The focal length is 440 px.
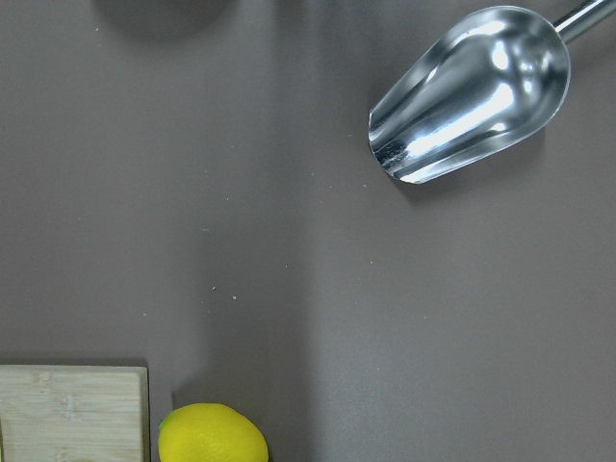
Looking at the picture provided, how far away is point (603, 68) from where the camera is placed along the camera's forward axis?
34.8 cm

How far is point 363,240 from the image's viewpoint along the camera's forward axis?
36.6 centimetres

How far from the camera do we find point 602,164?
348 millimetres

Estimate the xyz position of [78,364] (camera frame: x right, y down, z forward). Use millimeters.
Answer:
(-202, 118, 390)

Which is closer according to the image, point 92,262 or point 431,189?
point 431,189

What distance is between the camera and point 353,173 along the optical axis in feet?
1.20

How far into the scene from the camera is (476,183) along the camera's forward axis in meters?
0.36

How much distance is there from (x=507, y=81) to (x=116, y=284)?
1.160 ft

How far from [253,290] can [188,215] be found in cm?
8.5

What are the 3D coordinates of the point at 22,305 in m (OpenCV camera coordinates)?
(-0.255, 0.068, 0.395)

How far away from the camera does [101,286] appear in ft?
1.27

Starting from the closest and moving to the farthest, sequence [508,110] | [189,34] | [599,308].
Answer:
[508,110] → [599,308] → [189,34]

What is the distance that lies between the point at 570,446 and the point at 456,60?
0.31m

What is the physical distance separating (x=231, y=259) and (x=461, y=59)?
238 millimetres

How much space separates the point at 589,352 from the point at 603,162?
150mm

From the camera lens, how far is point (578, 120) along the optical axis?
350 millimetres

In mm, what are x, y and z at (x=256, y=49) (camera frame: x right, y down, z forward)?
(-44, -152, 375)

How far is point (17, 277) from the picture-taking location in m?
0.40

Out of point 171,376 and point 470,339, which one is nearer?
point 470,339

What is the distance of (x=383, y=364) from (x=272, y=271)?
0.388ft

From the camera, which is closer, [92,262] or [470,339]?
[470,339]

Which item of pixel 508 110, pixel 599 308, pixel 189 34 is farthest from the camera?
pixel 189 34

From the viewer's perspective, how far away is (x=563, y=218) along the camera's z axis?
351 millimetres
